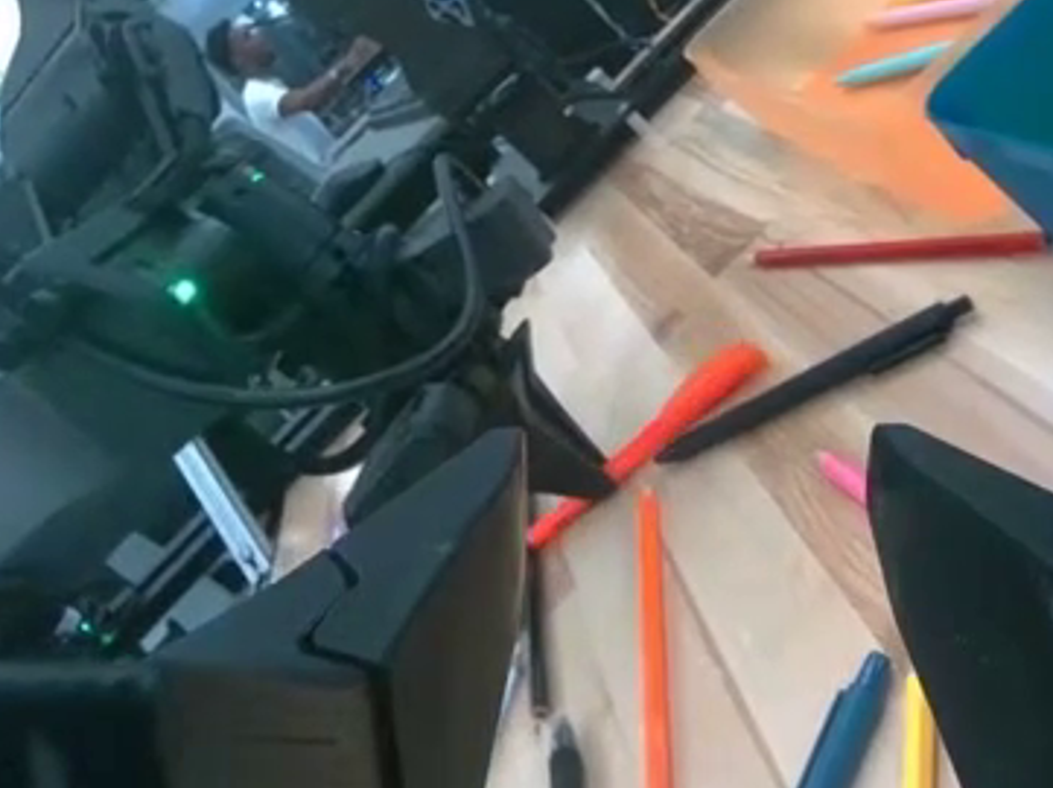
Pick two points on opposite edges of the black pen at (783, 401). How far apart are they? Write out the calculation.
Real size ≈ 14.2 cm
Endpoints: (662, 462), (972, 307)
Apparent size = sqrt((972 - 662)^2 + (462 - 307)^2) = 347 px
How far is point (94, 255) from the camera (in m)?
0.299
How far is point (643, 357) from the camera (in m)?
0.491
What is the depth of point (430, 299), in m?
0.380
